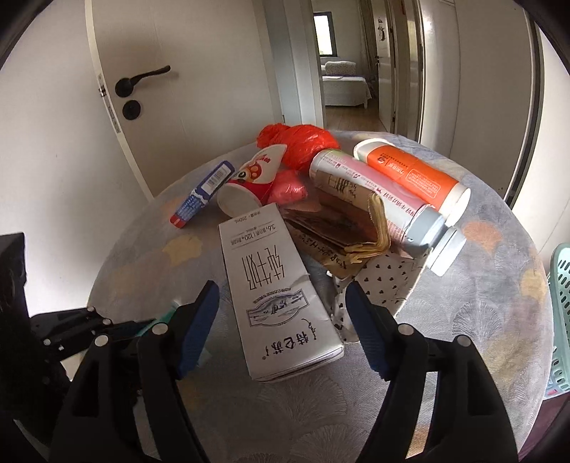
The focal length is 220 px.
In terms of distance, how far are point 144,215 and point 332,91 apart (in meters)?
3.648

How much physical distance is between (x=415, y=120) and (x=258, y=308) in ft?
3.932

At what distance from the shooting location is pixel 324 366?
0.128 m

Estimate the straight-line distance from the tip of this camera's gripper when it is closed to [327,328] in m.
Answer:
0.034

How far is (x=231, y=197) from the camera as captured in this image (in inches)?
8.65

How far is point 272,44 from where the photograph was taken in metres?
1.590

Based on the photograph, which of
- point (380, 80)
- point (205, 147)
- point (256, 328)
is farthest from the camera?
point (380, 80)

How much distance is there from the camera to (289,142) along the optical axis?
25.6 cm

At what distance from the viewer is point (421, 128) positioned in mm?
837

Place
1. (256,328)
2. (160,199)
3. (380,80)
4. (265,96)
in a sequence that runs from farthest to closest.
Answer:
(380,80) > (265,96) > (160,199) > (256,328)

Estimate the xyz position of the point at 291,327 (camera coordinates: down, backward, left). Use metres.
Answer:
(0.055, -0.118, -0.004)

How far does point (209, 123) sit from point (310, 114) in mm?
1783

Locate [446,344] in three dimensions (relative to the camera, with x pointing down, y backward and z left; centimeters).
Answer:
(4.8, -6.4, -6.8)

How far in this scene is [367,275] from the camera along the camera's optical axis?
0.158m

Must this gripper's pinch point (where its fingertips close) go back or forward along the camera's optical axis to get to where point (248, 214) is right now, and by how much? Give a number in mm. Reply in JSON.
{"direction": "forward", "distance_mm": 58}

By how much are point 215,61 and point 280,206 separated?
0.695 m

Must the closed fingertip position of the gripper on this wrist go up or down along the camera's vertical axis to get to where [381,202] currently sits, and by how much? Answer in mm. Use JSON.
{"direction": "up", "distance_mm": 56}

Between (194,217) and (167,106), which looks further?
(167,106)

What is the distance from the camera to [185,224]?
10.36 inches

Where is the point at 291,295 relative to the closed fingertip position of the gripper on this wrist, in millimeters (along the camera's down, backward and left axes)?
(3, -3, -4)

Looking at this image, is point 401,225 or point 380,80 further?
point 380,80

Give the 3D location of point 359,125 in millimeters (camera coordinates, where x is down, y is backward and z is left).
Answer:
(-1363, -2508, -976)

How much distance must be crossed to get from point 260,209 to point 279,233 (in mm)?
33

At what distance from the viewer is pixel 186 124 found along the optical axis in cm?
55.6

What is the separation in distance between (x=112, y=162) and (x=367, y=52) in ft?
16.308

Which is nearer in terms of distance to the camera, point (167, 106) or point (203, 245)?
point (203, 245)

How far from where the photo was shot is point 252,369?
102 millimetres
